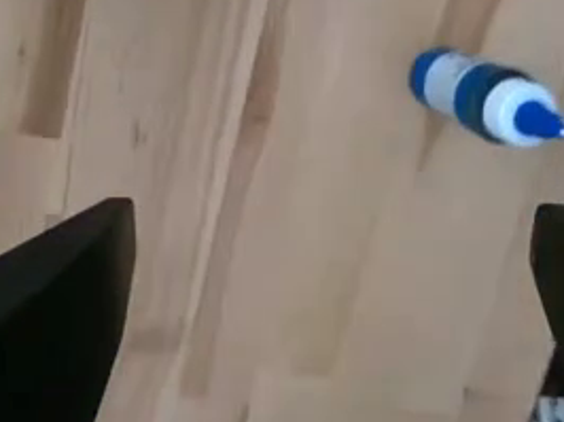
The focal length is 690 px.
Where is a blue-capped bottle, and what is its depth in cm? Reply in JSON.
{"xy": [499, 102], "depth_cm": 28.9}
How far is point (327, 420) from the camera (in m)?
0.412
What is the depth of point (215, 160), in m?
0.363
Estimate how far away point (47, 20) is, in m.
0.332
